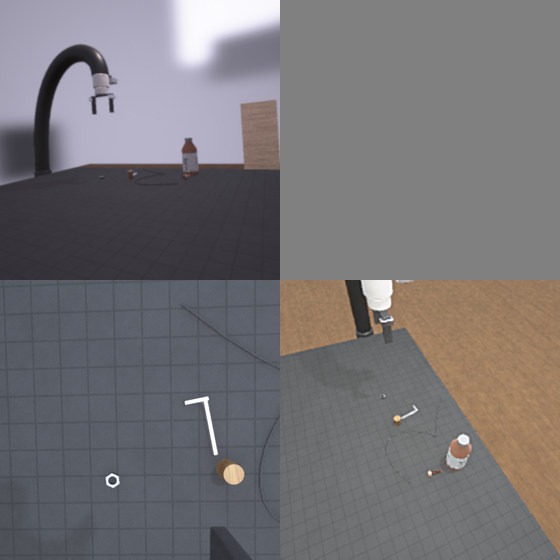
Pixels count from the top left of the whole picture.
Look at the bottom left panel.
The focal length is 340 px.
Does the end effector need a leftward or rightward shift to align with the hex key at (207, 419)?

right

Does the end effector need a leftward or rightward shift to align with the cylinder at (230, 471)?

right

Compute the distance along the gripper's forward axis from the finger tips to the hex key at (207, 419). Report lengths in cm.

27.2

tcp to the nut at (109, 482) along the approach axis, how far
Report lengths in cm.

27.6

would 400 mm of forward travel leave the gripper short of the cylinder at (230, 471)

No.

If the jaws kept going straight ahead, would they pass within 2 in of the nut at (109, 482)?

Yes.

